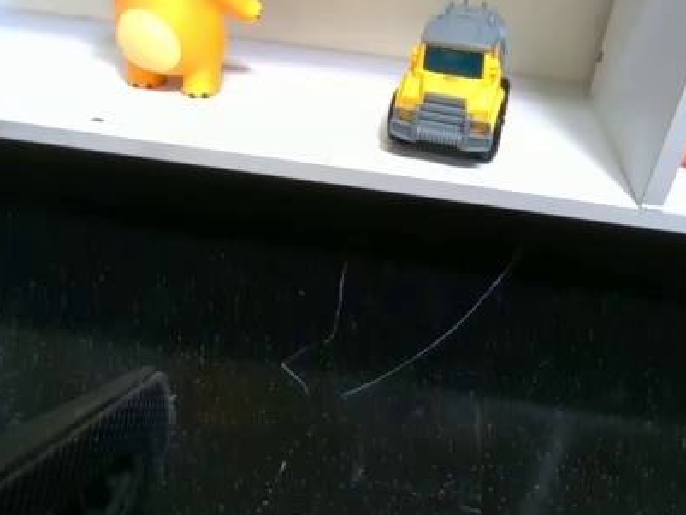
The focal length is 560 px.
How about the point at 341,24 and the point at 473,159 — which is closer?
the point at 473,159

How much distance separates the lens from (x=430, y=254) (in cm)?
39.8

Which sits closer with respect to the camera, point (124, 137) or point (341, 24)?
point (124, 137)

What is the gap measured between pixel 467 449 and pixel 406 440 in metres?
0.031

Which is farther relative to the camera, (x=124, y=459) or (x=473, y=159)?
(x=473, y=159)

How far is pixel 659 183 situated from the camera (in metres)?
0.275

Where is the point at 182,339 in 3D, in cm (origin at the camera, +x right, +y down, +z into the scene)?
(-8.9, 4.6, 32.6)

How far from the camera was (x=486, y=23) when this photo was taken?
293mm

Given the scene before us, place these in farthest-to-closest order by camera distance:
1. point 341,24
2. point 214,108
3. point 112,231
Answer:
1. point 341,24
2. point 112,231
3. point 214,108

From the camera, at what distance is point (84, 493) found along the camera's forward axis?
84mm

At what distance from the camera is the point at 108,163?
489 millimetres

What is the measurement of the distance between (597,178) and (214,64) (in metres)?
0.248

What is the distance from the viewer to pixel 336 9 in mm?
444

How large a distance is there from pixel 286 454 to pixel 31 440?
0.660ft

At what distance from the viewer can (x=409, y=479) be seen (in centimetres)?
25.7

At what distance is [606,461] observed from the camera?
26.4cm

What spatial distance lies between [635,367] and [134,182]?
39.3 cm

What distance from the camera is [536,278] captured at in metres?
0.380

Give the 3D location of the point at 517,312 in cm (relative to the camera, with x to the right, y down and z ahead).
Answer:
(11.4, 3.6, 35.1)

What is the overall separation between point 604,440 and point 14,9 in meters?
0.568

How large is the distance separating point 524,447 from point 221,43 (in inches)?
11.78

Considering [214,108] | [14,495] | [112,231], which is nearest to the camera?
[14,495]

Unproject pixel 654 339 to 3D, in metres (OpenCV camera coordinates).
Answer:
(0.198, 0.053, 0.333)
